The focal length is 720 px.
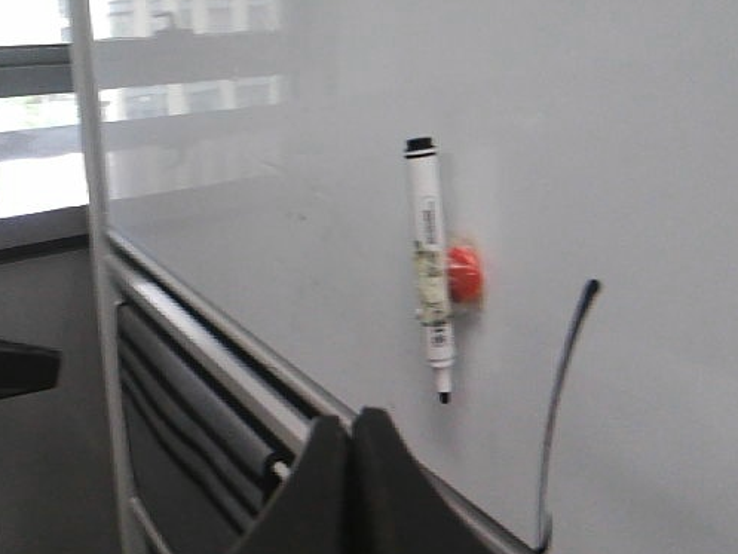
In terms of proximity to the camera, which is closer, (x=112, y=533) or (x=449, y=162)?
(x=449, y=162)

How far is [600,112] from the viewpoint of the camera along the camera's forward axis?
284mm

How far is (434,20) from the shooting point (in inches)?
13.76

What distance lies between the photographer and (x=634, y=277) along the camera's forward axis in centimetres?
28.7

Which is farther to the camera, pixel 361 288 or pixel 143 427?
pixel 143 427

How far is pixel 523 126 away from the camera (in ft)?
1.040

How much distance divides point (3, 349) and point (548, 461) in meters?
0.304

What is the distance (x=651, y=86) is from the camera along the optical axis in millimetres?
265

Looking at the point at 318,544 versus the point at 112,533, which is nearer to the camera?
the point at 318,544

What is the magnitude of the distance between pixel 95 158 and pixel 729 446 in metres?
0.814

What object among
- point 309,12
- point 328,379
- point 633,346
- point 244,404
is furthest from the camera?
point 244,404

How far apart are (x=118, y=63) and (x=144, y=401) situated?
392 mm

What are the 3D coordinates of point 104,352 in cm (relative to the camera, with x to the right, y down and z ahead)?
(-36.5, 10.4, 100.0)

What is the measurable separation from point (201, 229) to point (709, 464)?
1.578 feet

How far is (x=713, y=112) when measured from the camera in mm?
249

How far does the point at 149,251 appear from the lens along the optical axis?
0.791 meters

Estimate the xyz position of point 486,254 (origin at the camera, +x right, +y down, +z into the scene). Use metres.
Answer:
(0.057, -0.011, 0.353)

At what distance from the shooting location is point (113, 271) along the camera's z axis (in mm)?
903

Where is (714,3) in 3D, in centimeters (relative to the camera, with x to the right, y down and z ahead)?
(11.3, -8.9, 24.1)

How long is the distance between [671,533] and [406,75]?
244mm

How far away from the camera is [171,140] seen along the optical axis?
675 mm

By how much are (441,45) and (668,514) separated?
229 millimetres

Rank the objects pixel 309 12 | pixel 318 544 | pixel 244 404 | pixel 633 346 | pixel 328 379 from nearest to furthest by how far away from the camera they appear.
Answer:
pixel 318 544 < pixel 633 346 < pixel 309 12 < pixel 328 379 < pixel 244 404
